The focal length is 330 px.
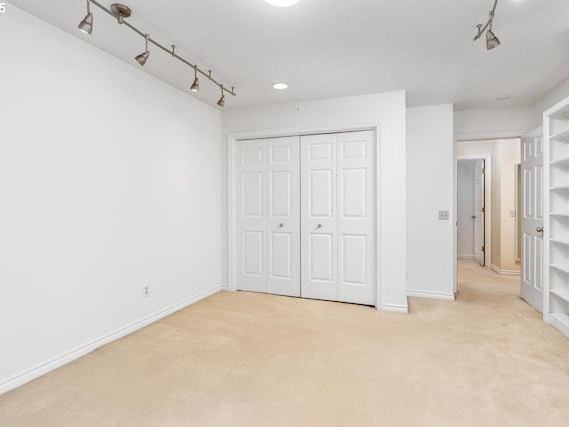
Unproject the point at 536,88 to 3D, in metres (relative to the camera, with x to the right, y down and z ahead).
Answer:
(2.71, -1.35, 3.64)

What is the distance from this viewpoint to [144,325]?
3169mm

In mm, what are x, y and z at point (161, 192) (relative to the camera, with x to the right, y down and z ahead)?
(-1264, -216, 3407)

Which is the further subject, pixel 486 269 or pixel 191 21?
pixel 486 269

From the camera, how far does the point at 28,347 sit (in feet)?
7.18

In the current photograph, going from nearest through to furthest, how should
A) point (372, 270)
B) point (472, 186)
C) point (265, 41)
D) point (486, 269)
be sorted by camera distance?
point (265, 41)
point (372, 270)
point (486, 269)
point (472, 186)

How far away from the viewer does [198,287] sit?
4.02 meters

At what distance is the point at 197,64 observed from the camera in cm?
300

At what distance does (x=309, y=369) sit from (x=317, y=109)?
9.45 feet

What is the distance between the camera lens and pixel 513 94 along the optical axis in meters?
3.83

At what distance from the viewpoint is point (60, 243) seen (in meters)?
2.40

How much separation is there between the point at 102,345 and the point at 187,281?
120cm

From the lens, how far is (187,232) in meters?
3.82

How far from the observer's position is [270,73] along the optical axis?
10.5 ft

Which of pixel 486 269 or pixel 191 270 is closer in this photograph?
pixel 191 270

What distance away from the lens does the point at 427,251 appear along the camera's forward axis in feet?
14.1

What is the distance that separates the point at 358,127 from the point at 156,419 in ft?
10.9

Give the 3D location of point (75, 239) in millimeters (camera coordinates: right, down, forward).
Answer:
(-1587, 197, 2509)

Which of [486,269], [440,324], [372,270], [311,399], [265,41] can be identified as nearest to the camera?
[311,399]

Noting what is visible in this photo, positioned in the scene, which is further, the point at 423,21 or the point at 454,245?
the point at 454,245

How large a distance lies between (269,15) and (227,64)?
0.89 meters

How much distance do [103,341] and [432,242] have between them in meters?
3.79

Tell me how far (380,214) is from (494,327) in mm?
1527
